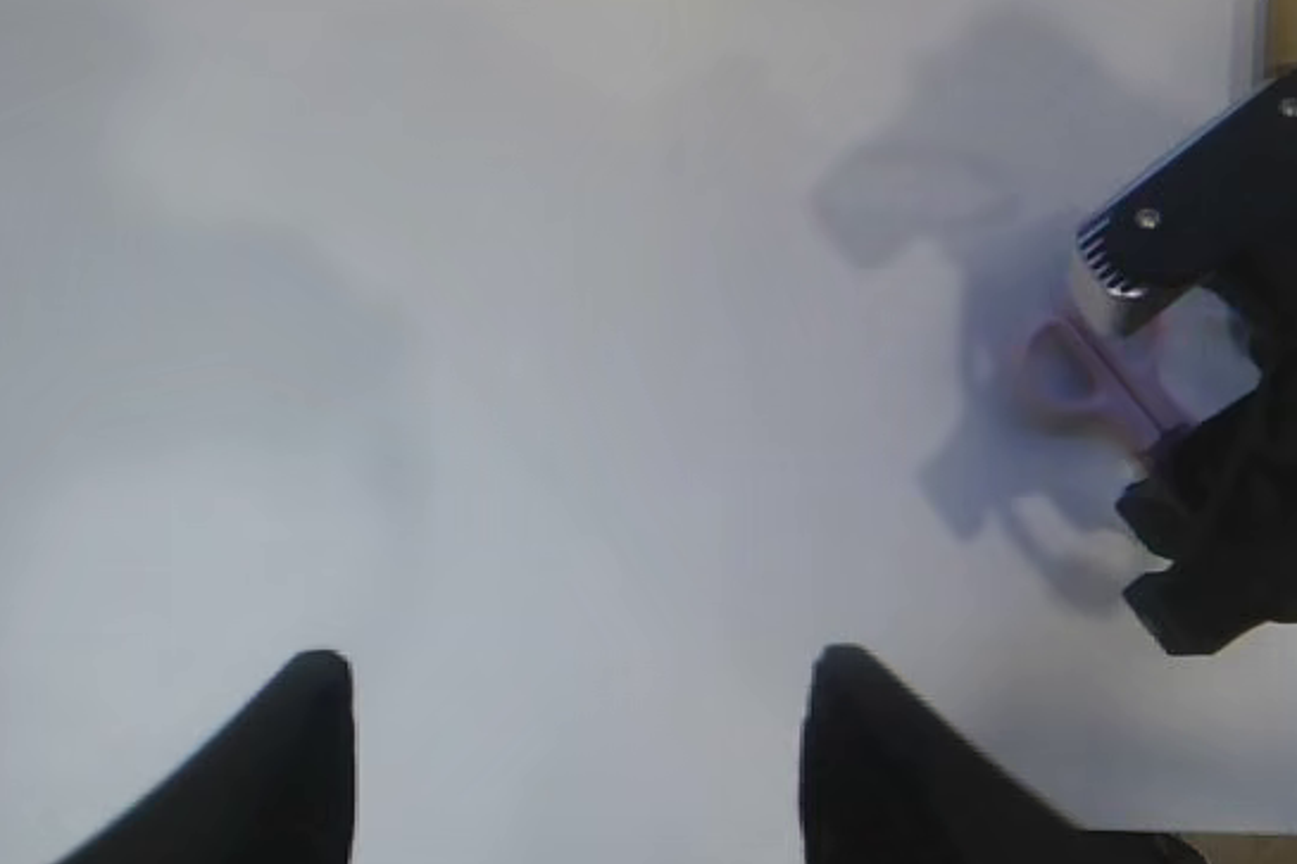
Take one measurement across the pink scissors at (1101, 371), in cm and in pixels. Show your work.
Physical span ≈ 5.5 cm
Edge pixels: (1028, 339), (1185, 409)
Apparent span = √((1185 - 1028)² + (409 - 339)²) = 172 px
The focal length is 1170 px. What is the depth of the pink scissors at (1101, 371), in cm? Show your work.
Depth = focal length · physical span / apparent span = 1170 · 5.5 / 172 = 37.4 cm
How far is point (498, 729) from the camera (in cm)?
37.6
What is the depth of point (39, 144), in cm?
38.8
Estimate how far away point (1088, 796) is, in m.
0.379
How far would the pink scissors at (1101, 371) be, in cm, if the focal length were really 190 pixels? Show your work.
Depth = focal length · physical span / apparent span = 190 · 5.5 / 172 = 6.1 cm
